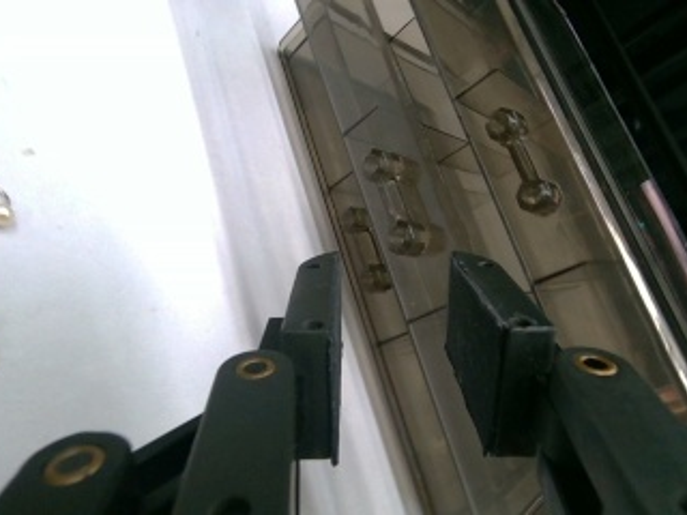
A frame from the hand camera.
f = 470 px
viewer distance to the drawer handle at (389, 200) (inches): 7
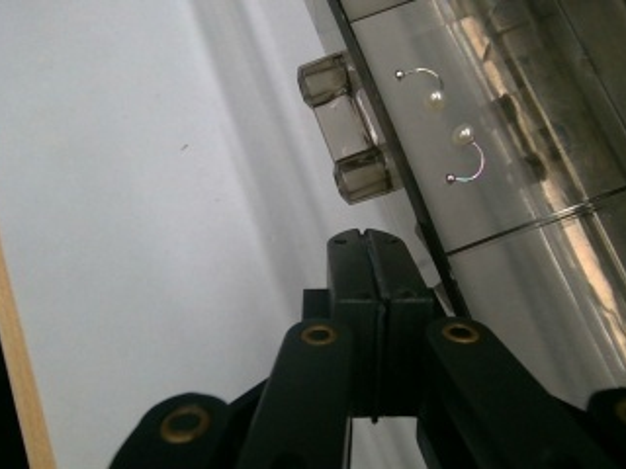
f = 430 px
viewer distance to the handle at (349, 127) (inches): 4
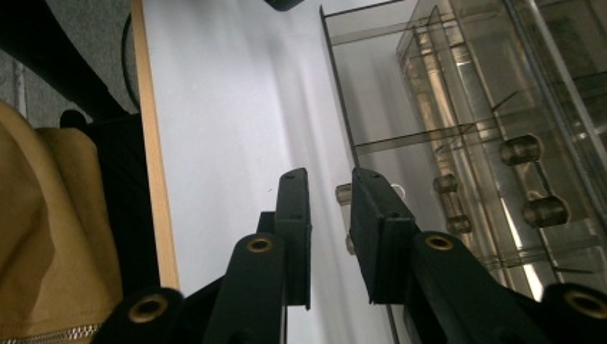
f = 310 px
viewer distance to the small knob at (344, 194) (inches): 6
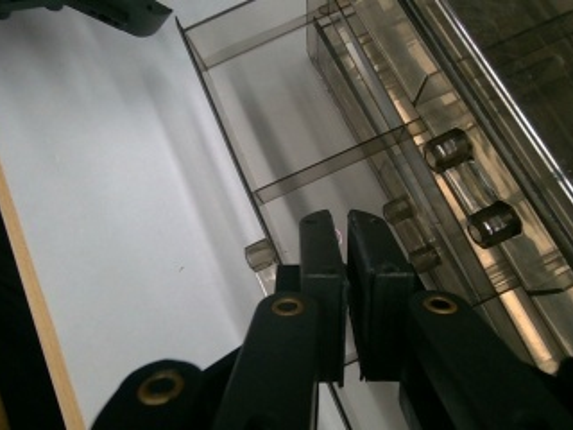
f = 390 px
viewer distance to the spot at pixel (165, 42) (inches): 9
